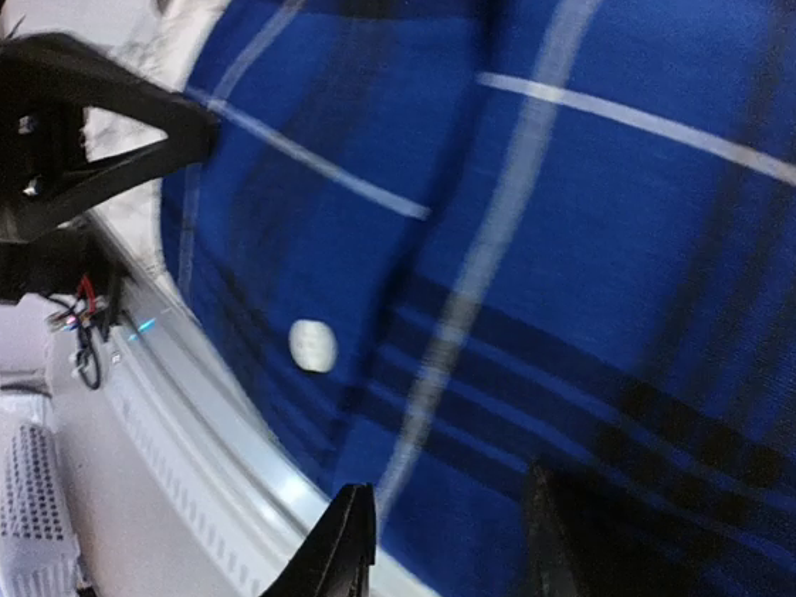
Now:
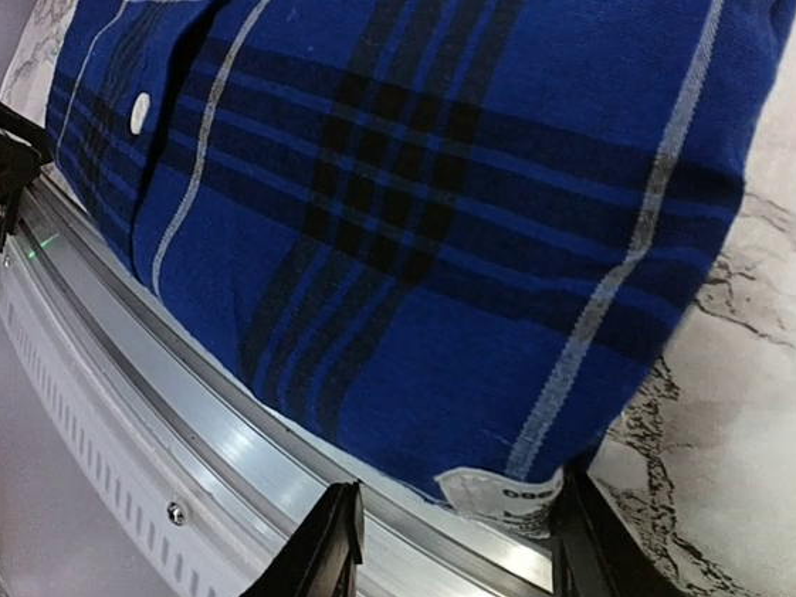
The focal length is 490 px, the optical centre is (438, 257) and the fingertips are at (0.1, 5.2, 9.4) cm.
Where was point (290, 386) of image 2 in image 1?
out of view
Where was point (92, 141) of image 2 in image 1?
[233, 328]
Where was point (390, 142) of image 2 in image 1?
[672, 470]
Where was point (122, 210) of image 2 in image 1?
[307, 450]
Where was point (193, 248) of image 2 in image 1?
[419, 520]
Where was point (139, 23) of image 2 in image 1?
[264, 179]
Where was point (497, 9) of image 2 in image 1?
out of view
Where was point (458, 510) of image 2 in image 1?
out of view
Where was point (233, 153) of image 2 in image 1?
[473, 433]
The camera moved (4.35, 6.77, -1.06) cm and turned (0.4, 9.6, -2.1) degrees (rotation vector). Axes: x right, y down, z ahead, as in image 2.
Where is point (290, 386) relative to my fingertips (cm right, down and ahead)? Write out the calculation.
Match in image 1: out of view, so can't triangulate
Depth ≈ 9.6 cm
Right of the camera ≈ -3.1 cm
Down from the camera ≈ 2.7 cm
Offset = (right, down, depth) - fingertips = (-3.1, 2.7, 9.6) - (0.1, 5.2, 9.4) = (-3.2, -2.5, 0.2) cm
If I closed now, would that point be between the fingertips? no
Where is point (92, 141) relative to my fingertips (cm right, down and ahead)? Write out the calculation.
Match in image 1: (233, 328)
Lens distortion: too large to triangulate
Depth ≈ 14.6 cm
Right of the camera ≈ -12.7 cm
Down from the camera ≈ -4.3 cm
Offset = (right, down, depth) - fingertips = (-12.7, -4.3, 14.6) - (0.1, 5.2, 9.4) = (-12.8, -9.5, 5.2) cm
If I closed now, would that point be between the fingertips? no
